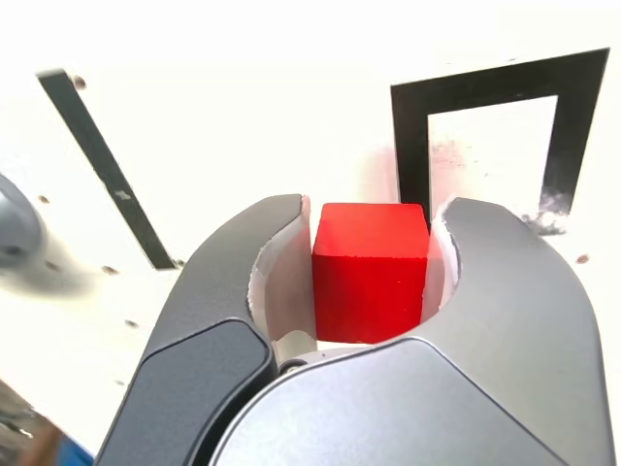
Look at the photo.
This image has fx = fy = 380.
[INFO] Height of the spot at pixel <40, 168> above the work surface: 0 centimeters
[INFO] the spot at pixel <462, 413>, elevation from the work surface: 17 centimeters
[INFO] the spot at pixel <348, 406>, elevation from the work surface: 17 centimeters
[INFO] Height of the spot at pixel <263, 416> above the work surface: 17 centimeters
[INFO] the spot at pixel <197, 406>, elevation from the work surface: 17 centimeters
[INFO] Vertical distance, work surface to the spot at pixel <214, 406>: 17 centimeters
